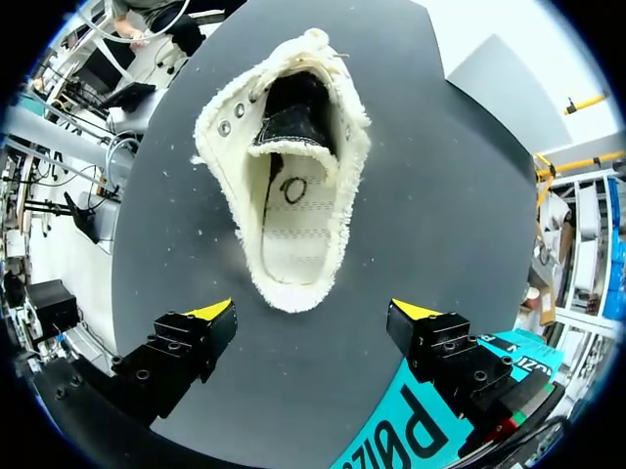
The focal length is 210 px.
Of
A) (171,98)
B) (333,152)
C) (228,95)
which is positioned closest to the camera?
(228,95)

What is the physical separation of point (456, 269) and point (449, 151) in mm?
149

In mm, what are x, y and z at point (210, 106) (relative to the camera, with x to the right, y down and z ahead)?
(-58, -70, 90)

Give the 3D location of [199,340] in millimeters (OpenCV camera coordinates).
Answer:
(-47, 45, 67)

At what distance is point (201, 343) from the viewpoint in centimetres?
6.8

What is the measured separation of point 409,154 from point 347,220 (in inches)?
5.40

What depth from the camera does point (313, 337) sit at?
192mm

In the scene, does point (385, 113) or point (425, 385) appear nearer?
point (425, 385)

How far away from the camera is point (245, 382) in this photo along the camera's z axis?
0.185 m

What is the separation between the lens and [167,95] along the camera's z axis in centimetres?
17.5

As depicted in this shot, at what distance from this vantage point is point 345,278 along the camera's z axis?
0.641 ft

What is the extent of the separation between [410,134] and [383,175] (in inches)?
2.73

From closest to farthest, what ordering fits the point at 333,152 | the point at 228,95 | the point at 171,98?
the point at 228,95, the point at 333,152, the point at 171,98

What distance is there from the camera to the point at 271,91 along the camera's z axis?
13.8cm

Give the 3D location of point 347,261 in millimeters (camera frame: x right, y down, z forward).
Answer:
(32, 28, 196)

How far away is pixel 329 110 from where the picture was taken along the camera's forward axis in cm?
13.1

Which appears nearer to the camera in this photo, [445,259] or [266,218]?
[266,218]

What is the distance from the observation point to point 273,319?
0.188 metres

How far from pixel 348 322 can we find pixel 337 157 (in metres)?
0.158

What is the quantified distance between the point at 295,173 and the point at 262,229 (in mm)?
58

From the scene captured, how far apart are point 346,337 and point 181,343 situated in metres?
0.174

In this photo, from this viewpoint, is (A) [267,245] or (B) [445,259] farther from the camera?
(B) [445,259]

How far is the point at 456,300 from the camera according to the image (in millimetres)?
210
